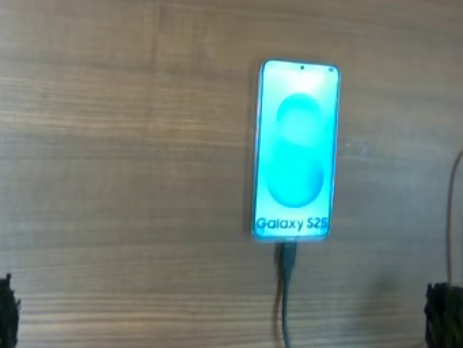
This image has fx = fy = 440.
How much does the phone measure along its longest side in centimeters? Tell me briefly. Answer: around 14.7 centimetres
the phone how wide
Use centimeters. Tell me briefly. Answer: 6.9 centimetres
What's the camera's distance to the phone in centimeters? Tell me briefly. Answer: Approximately 36.1 centimetres.
